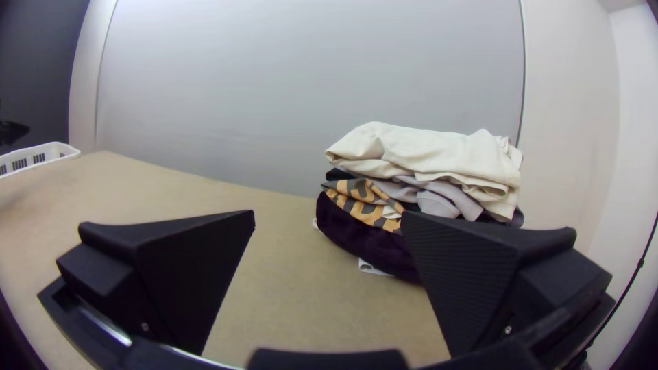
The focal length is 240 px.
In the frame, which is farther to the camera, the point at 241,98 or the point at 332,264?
the point at 241,98

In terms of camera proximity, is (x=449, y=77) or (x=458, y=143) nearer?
(x=458, y=143)

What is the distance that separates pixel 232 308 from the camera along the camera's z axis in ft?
0.664

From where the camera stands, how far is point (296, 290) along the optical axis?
25.4cm

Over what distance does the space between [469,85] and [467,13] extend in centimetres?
25.1

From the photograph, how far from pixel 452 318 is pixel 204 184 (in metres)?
0.604

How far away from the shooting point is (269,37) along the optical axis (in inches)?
24.97

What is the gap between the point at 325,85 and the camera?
2.131 ft

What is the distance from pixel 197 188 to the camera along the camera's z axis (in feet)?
1.668

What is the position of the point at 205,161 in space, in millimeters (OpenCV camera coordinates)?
(-418, 15, 720)

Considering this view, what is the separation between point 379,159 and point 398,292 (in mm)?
196

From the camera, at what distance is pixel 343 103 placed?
0.655 m

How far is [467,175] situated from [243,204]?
1.394 feet

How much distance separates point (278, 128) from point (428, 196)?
501mm

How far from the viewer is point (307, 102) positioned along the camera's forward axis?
2.173ft

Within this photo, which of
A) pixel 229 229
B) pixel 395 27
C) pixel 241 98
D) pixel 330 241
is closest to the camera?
pixel 229 229

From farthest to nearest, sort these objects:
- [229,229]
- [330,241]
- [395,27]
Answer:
[395,27] > [330,241] > [229,229]

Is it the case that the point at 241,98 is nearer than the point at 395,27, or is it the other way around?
the point at 395,27

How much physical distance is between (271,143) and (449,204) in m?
0.545

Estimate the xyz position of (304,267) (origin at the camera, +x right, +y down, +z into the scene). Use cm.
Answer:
(-3.5, 15.6, 30.5)

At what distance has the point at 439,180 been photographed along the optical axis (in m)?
0.280

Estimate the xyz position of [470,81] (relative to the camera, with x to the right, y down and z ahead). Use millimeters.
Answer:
(434, -232, 606)

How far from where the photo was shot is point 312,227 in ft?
1.403
